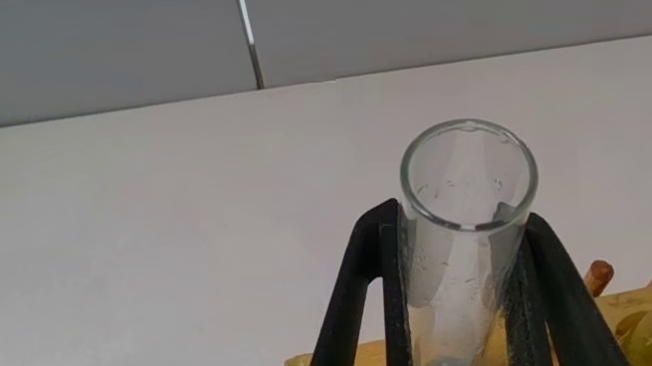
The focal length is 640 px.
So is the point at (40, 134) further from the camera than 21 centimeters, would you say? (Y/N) Y
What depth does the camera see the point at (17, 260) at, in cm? It's 30.9 centimeters away.
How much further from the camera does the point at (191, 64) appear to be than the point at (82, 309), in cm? Around 5.0 centimeters deeper.
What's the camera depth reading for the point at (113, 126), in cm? Estimated at 35.0 centimeters.
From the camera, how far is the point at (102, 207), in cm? The camera is 32.2 centimeters from the point at (102, 207).
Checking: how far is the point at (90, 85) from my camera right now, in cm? That's 34.5 centimeters.
